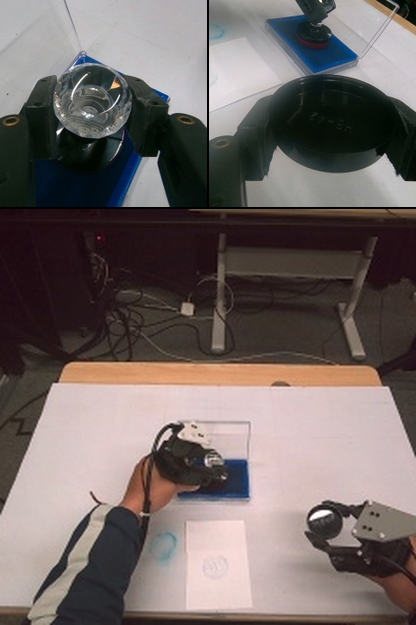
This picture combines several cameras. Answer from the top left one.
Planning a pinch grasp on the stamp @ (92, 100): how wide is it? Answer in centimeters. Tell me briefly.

A grasp on the stamp @ (92, 100) requires a jaw opening of about 3.5 cm.

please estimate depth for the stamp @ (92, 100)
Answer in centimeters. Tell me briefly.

In this image, the depth of the stamp @ (92, 100) is roughly 8.4 cm.

